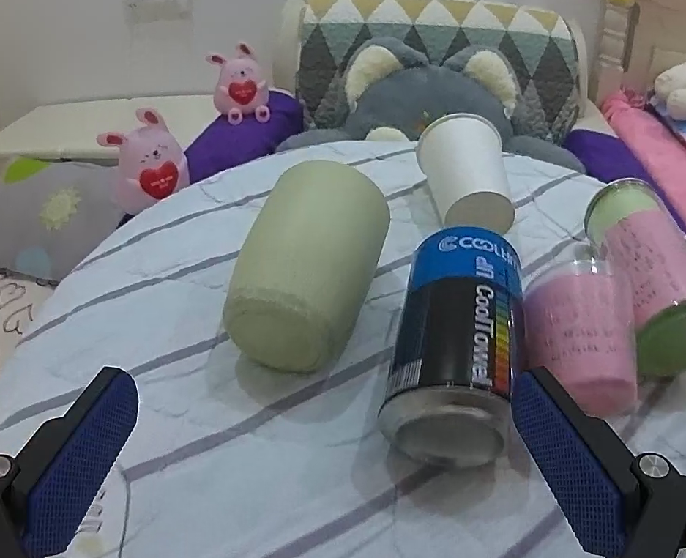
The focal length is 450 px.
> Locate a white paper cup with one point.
(468, 180)
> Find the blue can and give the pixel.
(453, 345)
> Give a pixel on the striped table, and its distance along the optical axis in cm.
(303, 550), 16.5 cm
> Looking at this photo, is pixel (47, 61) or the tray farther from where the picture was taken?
The camera can't see the tray from here.
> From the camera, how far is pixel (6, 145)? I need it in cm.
108.2 cm
